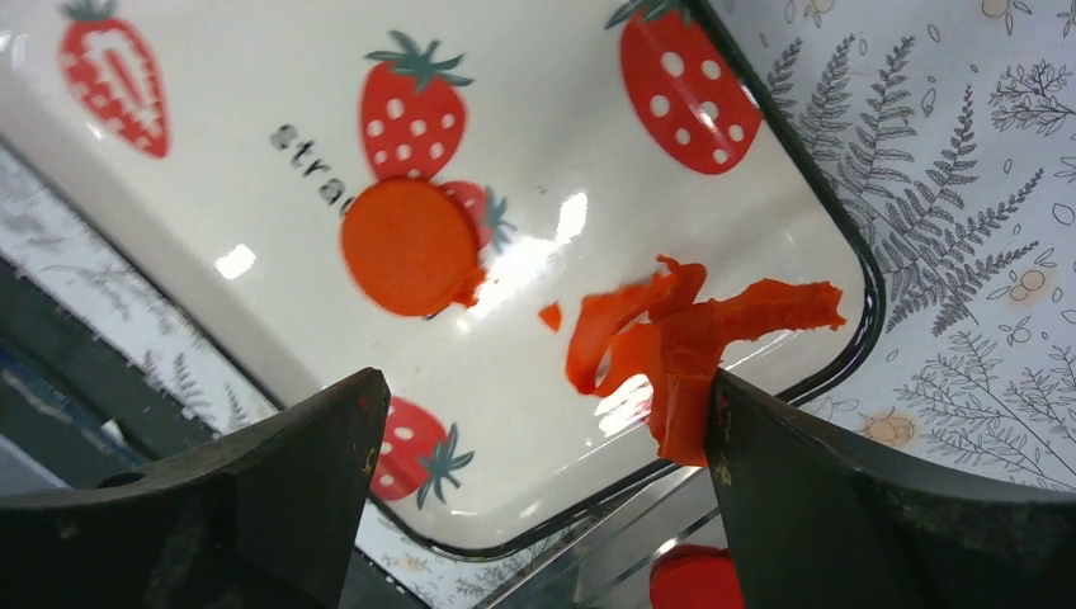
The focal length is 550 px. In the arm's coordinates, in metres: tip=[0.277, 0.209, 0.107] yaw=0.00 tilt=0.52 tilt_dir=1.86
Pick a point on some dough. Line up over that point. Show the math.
Dough: at (692, 335)
Spot straight below the gripper: (579, 269)
Gap right in the picture ≈ 0.038 m
Gap up in the picture ≈ 0.018 m (as if seen from straight overhead; perspective puts the point's pixel below the landing spot)
Picture right, in the arm's axes = (cos(yaw), sin(yaw)) = (cos(0.00), sin(0.00)) = (1.000, 0.000)
Picture up, in the arm's axes = (-sin(yaw), cos(yaw)) = (0.000, 1.000)
Move = gap right * picture right + gap up * picture up = 0.038 * (1.000, 0.000) + 0.018 * (0.000, 1.000) = (0.038, 0.018) m
Target = tip + move = (0.277, 0.209) + (0.038, 0.018) = (0.315, 0.227) m
Distance to move = sqrt(0.038^2 + 0.018^2) = 0.042 m
Lined up before the move (within 0.02 m)? 0.042 >= 0.02, so no
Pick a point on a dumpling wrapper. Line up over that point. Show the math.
Dumpling wrapper: at (407, 245)
Spot straight below the gripper: (579, 269)
Gap right in the picture ≈ -0.077 m
Gap up in the picture ≈ 0.009 m
Picture right, in the arm's axes = (cos(yaw), sin(yaw)) = (cos(0.00), sin(0.00)) = (1.000, 0.000)
Picture up, in the arm's axes = (-sin(yaw), cos(yaw)) = (0.000, 1.000)
Move = gap right * picture right + gap up * picture up = -0.077 * (1.000, 0.000) + 0.009 * (0.000, 1.000) = (-0.077, 0.009) m
Target = tip + move = (0.277, 0.209) + (-0.077, 0.009) = (0.200, 0.218) m
Distance to move = sqrt((-0.077)^2 + 0.009^2) = 0.078 m
Lined up before the move (within 0.02 m)? 0.078 >= 0.02, so no
